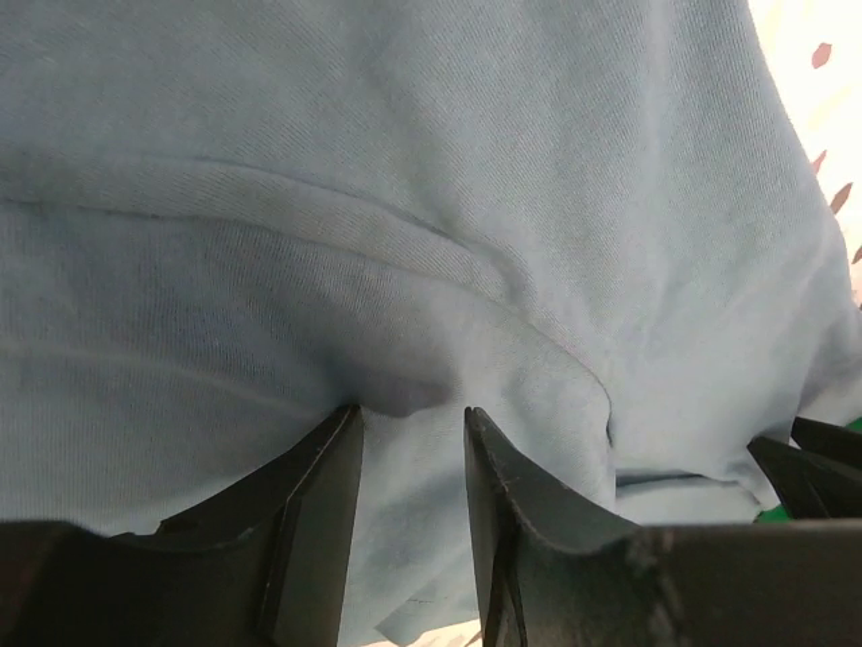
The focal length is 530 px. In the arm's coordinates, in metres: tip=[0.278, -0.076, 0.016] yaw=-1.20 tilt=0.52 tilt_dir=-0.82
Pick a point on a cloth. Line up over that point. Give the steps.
Cloth: pixel (546, 214)
Spot straight below the gripper: (401, 400)
Gap right in the image ≈ 0.044 m
Gap up in the image ≈ 0.049 m
Image right, in the arm's axes = (cos(yaw), sin(yaw)) = (cos(-1.20), sin(-1.20)) = (0.362, -0.932)
Image up, in the arm's axes = (-sin(yaw), cos(yaw)) = (0.932, 0.362)
Move = gap right × image right + gap up × image up = 0.044 × (0.362, -0.932) + 0.049 × (0.932, 0.362) = (0.062, -0.023) m
Target = tip + move = (0.278, -0.076) + (0.062, -0.023) = (0.340, -0.099) m
Distance to move = √(0.062² + (-0.023)²) = 0.066 m
Lined up before the move (within 0.02 m)? 0.066 ≥ 0.02, so no
